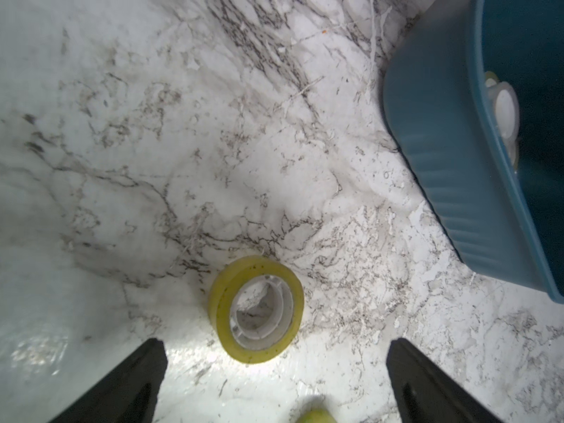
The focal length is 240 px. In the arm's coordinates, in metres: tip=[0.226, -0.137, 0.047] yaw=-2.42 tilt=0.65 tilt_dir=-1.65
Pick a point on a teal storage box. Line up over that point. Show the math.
Teal storage box: at (517, 219)
Spot straight below the gripper: (238, 312)
Gap right in the picture ≈ 0.156 m
Gap up in the picture ≈ 0.048 m
Picture right, in the arm's axes = (cos(yaw), sin(yaw)) = (cos(-2.42), sin(-2.42)) = (-0.751, -0.661)
Picture up, in the arm's axes = (-sin(yaw), cos(yaw)) = (0.661, -0.751)
Move = gap right × picture right + gap up × picture up = 0.156 × (-0.751, -0.661) + 0.048 × (0.661, -0.751) = (-0.085, -0.139) m
Target = tip + move = (0.226, -0.137) + (-0.085, -0.139) = (0.141, -0.276) m
Length of the move = √((-0.085)² + (-0.139)²) = 0.163 m
Lined up before the move (within 0.02 m)? 0.163 ≥ 0.02, so no
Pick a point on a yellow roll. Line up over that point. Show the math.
Yellow roll: at (252, 350)
Spot straight below the gripper: (238, 312)
Gap right in the picture ≈ 0.000 m
Gap up in the picture ≈ -0.011 m
Picture right, in the arm's axes = (cos(yaw), sin(yaw)) = (cos(-2.42), sin(-2.42)) = (-0.751, -0.661)
Picture up, in the arm's axes = (-sin(yaw), cos(yaw)) = (0.661, -0.751)
Move = gap right × picture right + gap up × picture up = 0.000 × (-0.751, -0.661) + (-0.011) × (0.661, -0.751) = (-0.007, 0.008) m
Target = tip + move = (0.226, -0.137) + (-0.007, 0.008) = (0.219, -0.129) m
Length of the move = √((-0.007)² + 0.008²) = 0.011 m
Lined up before the move (within 0.02 m)? 0.011 < 0.02, so yes
